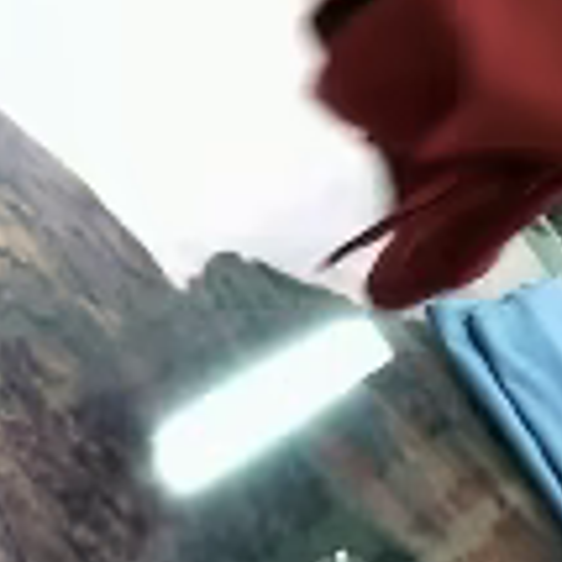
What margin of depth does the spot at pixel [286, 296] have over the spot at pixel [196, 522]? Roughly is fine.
The range offset of the spot at pixel [286, 296] beyond the spot at pixel [196, 522] is 7 inches.
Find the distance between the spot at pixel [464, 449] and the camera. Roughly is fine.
Along the camera's viewing axis, the spot at pixel [464, 449] is 38 inches out.
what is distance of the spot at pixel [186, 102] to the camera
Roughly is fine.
The spot at pixel [186, 102] sits 40 inches from the camera.
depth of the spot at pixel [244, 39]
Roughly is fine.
From where the picture was taken, the spot at pixel [244, 39] is about 44 inches away.
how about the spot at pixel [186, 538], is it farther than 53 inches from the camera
Nope.
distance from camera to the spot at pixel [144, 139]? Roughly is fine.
Seen from the camera, the spot at pixel [144, 139] lies at a depth of 37 inches.
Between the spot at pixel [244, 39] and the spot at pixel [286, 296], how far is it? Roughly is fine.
Measured point to point, the spot at pixel [286, 296] and the spot at pixel [244, 39] are 11 inches apart.
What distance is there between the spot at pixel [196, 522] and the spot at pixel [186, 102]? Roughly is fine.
In the real scene, the spot at pixel [196, 522] and the spot at pixel [186, 102] are separated by 15 inches, point to point.
